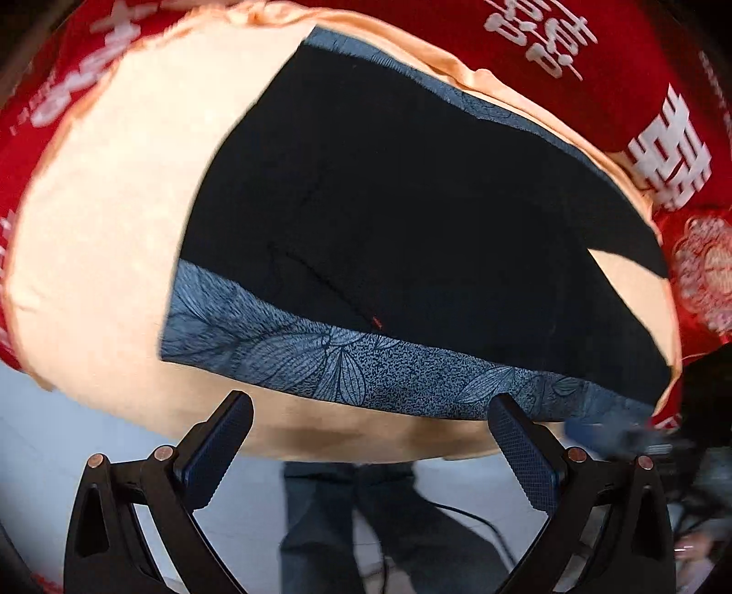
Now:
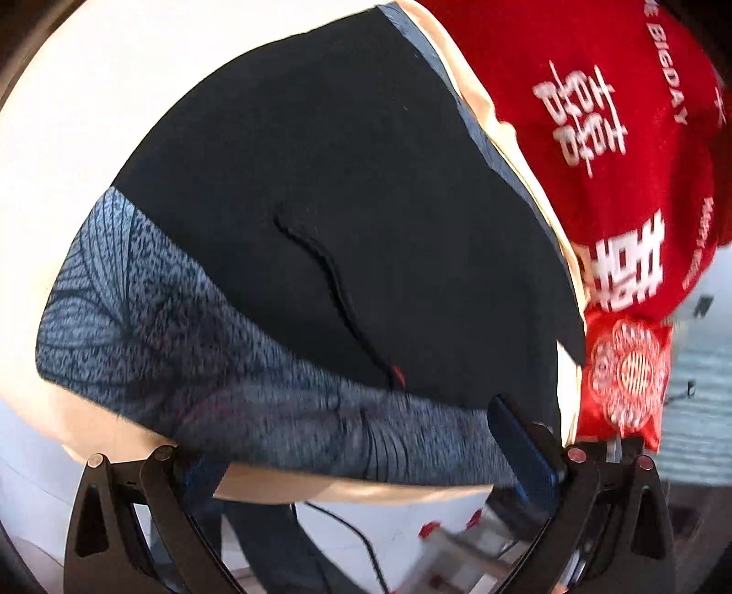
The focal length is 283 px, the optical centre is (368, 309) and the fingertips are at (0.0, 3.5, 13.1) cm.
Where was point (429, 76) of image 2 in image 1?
[378, 73]
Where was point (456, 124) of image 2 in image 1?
[426, 98]
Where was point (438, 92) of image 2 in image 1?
[396, 80]
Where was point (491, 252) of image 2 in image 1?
[500, 192]
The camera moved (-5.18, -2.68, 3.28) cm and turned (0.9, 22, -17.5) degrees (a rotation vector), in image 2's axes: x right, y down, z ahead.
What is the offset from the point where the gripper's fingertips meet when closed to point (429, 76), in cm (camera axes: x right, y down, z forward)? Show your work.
Match in image 1: (378, 73)
Lens distortion: too large to triangulate
Depth ~ 17.0 cm
Right of the camera ~ 5.0 cm
Down from the camera ~ -19.3 cm
From the fingertips = (right, down, depth) - fingertips = (5.0, -19.3, 17.0) - (0.0, 3.5, 13.1) = (5.0, -22.8, 3.9) cm
Would closing now pinch that exact spot? no
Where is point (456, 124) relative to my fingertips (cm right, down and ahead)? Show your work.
Match in image 1: (426, 98)
Lens distortion: too large to triangulate
Depth ~ 20.4 cm
Right of the camera ~ 7.9 cm
Down from the camera ~ -16.6 cm
From the fingertips = (right, down, depth) - fingertips = (7.9, -16.6, 20.4) - (0.0, 3.5, 13.1) = (7.9, -20.1, 7.3) cm
Would closing now pinch that exact spot? no
